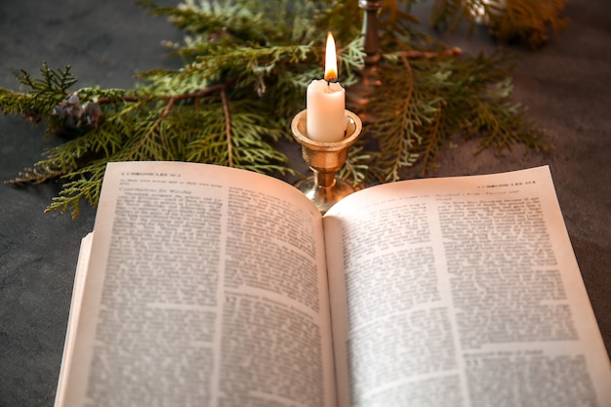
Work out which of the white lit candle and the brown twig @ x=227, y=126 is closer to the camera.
the white lit candle
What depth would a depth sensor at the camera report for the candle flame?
24.1 inches
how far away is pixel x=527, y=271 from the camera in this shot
22.8 inches
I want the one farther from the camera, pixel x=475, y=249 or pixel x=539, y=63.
pixel x=539, y=63
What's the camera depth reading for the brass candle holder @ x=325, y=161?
24.4 inches
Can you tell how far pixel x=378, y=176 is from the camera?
27.1 inches
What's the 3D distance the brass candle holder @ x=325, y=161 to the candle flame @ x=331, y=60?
2.2 inches
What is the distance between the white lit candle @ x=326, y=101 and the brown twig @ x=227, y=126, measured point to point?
4.7 inches
